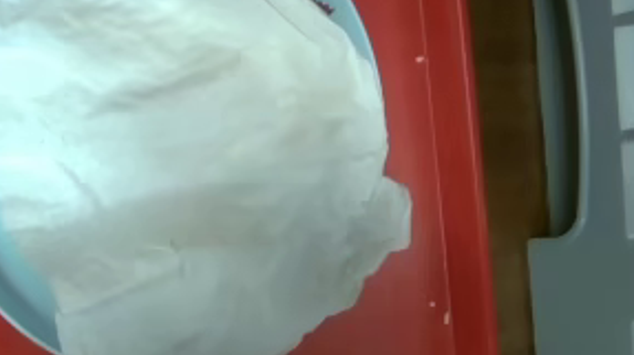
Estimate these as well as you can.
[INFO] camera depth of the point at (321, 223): 26.8 cm
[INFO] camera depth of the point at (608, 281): 36.7 cm
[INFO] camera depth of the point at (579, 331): 38.1 cm
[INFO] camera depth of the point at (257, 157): 25.2 cm
